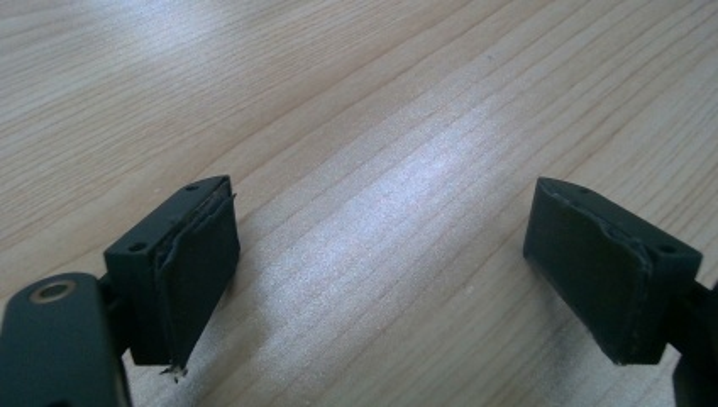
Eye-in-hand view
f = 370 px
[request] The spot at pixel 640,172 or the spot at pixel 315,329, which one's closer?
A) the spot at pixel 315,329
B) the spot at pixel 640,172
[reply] A) the spot at pixel 315,329
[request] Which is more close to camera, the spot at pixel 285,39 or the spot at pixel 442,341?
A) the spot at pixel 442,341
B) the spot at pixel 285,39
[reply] A) the spot at pixel 442,341
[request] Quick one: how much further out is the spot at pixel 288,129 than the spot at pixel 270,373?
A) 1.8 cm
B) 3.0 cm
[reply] B) 3.0 cm
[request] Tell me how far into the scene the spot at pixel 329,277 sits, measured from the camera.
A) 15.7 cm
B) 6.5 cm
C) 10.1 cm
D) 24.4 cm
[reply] C) 10.1 cm
